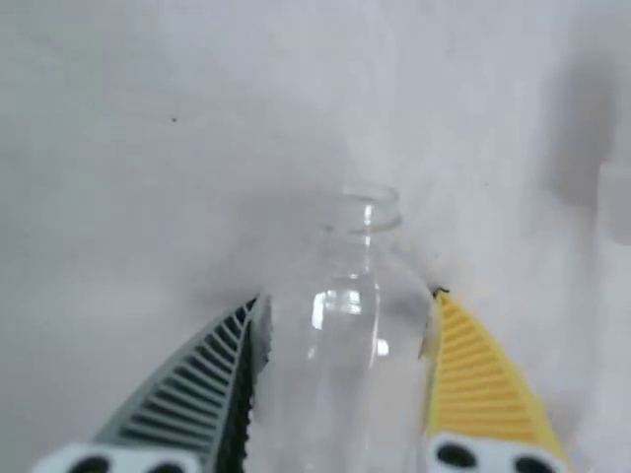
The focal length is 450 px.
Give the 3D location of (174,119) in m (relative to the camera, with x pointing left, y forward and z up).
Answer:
(0.032, 0.108, 0.027)

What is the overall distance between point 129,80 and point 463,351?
4.18 inches

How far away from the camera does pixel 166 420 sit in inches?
3.67

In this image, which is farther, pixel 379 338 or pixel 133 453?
pixel 379 338

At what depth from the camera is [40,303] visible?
12.8 cm

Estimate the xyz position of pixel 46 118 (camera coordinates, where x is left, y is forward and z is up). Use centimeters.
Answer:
(6.2, 10.7, 2.7)

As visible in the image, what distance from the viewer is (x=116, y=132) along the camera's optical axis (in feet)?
0.356

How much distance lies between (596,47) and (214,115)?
8.7 centimetres

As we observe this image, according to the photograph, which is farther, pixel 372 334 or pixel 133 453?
pixel 372 334

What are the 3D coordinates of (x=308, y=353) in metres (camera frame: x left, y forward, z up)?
(0.000, 0.130, -0.035)

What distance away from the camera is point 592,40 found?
98 millimetres

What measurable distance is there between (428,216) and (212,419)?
7.0 centimetres

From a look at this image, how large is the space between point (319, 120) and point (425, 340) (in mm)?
70

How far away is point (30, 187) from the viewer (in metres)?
0.114

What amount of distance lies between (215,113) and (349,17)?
1.46 inches

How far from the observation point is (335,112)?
0.348 ft

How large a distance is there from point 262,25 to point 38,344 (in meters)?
0.111

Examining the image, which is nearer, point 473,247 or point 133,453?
point 133,453

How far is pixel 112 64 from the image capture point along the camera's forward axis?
10.2 centimetres

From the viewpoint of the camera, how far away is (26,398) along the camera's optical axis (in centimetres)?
14.2

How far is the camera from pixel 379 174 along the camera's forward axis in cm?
11.1
